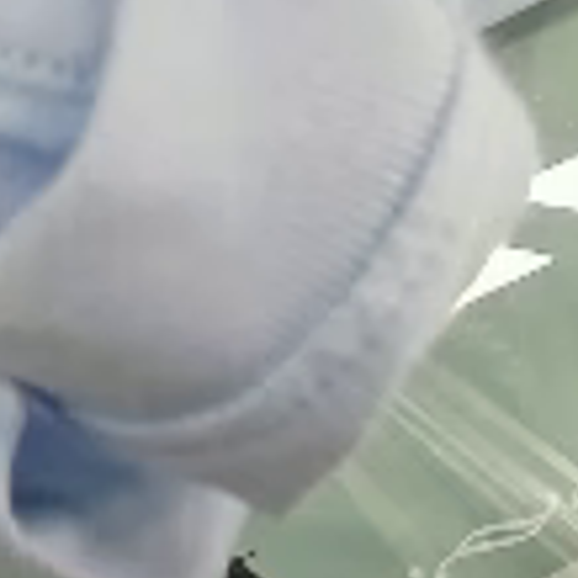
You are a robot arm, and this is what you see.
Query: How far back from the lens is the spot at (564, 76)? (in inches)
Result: 9.5 in
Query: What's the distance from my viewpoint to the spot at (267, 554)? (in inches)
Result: 9.9 in
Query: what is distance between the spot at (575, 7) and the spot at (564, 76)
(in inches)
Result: 0.5 in
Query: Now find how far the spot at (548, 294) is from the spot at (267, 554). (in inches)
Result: 3.0 in
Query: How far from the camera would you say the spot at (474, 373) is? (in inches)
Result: 10.2 in
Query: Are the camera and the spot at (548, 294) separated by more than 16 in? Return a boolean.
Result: False
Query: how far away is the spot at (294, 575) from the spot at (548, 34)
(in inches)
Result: 4.5 in
